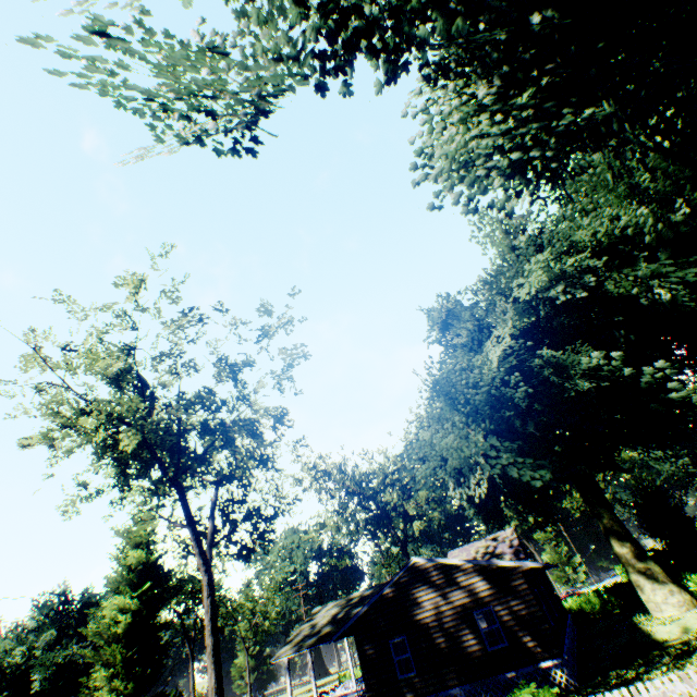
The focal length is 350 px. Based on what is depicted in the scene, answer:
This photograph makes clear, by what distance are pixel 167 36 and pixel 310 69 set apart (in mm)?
3173

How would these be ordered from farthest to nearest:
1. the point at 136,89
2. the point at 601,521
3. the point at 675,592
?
the point at 601,521, the point at 675,592, the point at 136,89

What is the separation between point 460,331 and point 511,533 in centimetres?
4289

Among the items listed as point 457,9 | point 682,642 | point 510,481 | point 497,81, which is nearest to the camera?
point 497,81

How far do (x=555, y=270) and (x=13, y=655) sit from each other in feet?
273

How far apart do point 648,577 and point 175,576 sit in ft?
169

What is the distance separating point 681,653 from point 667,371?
12.0 m

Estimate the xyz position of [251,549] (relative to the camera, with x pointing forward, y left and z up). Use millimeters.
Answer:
(19750, 5524, -11387)

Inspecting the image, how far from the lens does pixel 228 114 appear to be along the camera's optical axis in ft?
26.9

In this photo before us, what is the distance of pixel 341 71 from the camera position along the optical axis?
24.9 ft

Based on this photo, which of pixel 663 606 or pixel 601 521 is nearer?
pixel 663 606

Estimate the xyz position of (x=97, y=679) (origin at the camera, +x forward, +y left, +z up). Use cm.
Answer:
(2122, 1528, -2012)

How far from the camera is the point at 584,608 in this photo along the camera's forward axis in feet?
110

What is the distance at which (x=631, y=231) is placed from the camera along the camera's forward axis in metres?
19.0

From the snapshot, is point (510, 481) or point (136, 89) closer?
point (136, 89)

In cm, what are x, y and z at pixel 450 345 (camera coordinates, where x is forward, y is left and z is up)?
(3145, -919, 25)

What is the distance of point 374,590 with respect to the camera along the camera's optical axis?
79.9 feet

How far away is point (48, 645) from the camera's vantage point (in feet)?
183

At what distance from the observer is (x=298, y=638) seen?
22.4 meters

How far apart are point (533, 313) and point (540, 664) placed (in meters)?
17.4

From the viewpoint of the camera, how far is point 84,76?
6.38m

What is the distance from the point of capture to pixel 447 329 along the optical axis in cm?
3061
